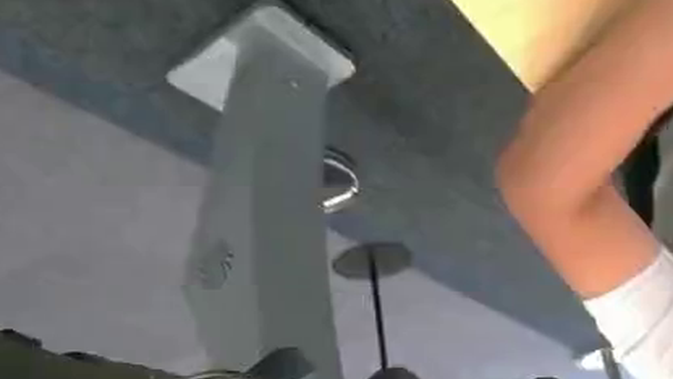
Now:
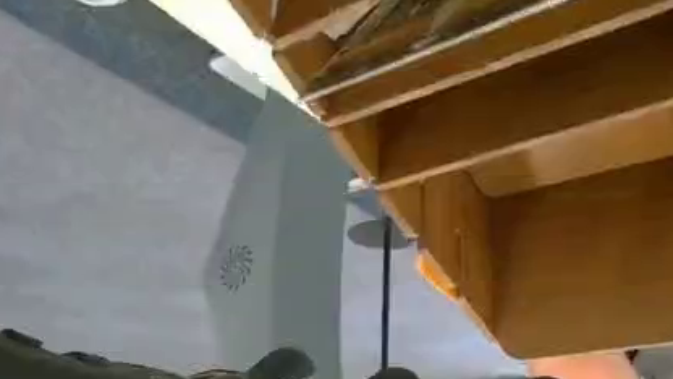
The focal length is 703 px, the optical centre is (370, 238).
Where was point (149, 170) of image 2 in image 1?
[119, 216]
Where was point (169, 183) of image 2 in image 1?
[141, 229]
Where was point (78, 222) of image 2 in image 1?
[52, 288]
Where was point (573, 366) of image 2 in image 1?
[590, 214]
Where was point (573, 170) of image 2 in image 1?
out of view
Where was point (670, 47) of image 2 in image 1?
out of view
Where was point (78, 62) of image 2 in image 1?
[33, 94]
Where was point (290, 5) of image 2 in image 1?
out of view
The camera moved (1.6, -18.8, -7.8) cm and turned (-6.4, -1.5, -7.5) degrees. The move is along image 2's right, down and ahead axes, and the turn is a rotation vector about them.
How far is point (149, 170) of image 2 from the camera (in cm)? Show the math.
Match in image 1: (119, 216)
Lens distortion: small
With the camera's turn undone = (119, 216) rotated by (6.4, 1.5, 7.5) degrees = (147, 106)
Parallax in y = 106 - 170 = -64 px
Pixels from centre = 106 - 238 = -132 px
Depth = (focal length * move down - pixels from centre * move ahead) / parallax = (703 * (-18.8) - (-132) * (-7.8)) / (-64) = (-13216.4 - 1029.6) / (-64) = -14246 / (-64) = 222.6 cm
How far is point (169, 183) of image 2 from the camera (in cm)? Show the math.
Match in image 1: (141, 229)
Lens distortion: small
With the camera's turn undone = (141, 229) rotated by (6.4, 1.5, 7.5) degrees = (167, 122)
Parallax in y = 122 - 183 = -61 px
Pixels from centre = 122 - 238 = -116 px
Depth = (focal length * move down - pixels from centre * move ahead) / parallax = (703 * (-18.8) - (-116) * (-7.8)) / (-61) = (-13216.4 - 904.8) / (-61) = -14121.2 / (-61) = 231.5 cm
